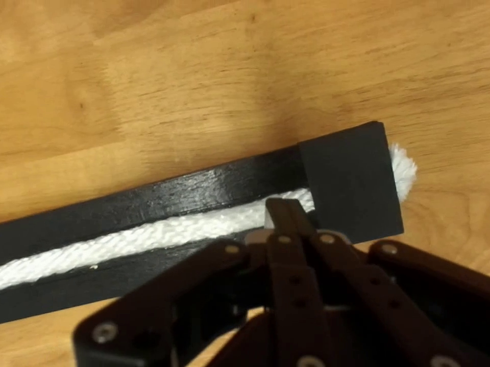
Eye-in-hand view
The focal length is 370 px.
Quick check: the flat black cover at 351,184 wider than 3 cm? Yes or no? yes
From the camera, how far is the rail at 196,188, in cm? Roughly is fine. 23 cm
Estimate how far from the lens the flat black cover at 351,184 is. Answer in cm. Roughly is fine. 23 cm
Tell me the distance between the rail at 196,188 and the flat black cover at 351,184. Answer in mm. 95 mm
